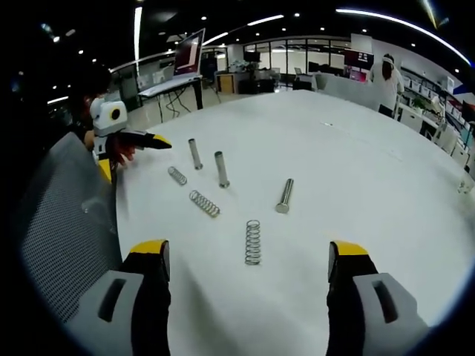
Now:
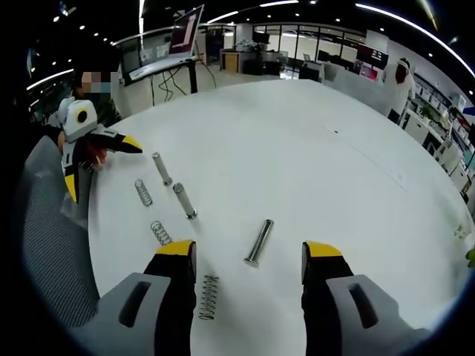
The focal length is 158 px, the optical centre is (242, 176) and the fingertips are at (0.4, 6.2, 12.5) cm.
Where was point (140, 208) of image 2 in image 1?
[175, 187]
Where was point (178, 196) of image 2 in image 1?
[217, 161]
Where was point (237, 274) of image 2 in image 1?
[273, 219]
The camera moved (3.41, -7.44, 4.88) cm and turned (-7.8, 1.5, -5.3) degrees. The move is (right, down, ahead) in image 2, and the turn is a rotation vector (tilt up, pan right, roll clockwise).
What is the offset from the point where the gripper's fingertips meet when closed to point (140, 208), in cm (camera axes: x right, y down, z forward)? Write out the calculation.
Same point in image 1: (175, 187)
Lens distortion: too large to triangulate
Estimated depth ~ 20.1 cm
Right of the camera ~ -15.6 cm
Down from the camera ~ 4.8 cm
From the fingertips = (right, down, depth) - fingertips = (-15.6, 4.8, 20.1) - (0.4, 6.2, 12.5) = (-16.0, -1.4, 7.6) cm
Is that point where the fingertips would close? no
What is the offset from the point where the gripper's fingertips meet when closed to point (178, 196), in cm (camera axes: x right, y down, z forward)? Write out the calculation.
Same point in image 1: (217, 161)
Lens distortion: small
Without the rotation = (217, 161) rotated by (7.8, -1.5, 5.3) degrees = (215, 136)
Shift in y = 136 - 196 = -60 px
Pixels from centre = 136 - 176 = -40 px
Depth = (focal length * move down - pixels from centre * move ahead) / shift = (158 * (-7.44) - (-40) * 4.88) / (-60) = (-1175.52 - (-195.2)) / (-60) = -980.32 / (-60) = 16.3 cm
Right of the camera ~ -7.2 cm
Down from the camera ~ 2.2 cm
From the fingertips = (right, down, depth) - fingertips = (-7.2, 2.2, 16.3) - (0.4, 6.2, 12.5) = (-7.6, -4.0, 3.8) cm
Is that point where the fingertips would close? no
